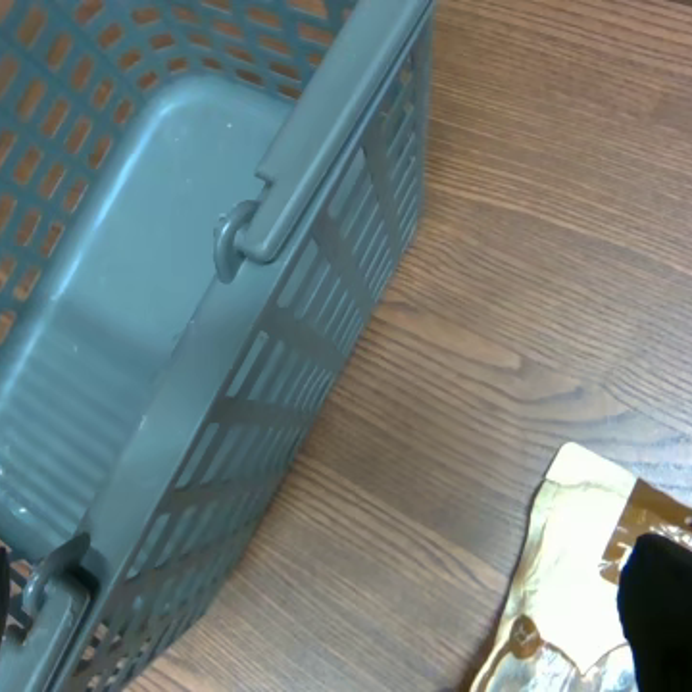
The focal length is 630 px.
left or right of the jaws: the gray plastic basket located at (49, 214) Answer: left
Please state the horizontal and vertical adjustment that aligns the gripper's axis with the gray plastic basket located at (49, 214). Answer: left by 17.5cm and down by 3.6cm
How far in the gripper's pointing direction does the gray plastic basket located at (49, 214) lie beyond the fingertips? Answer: 36.3cm
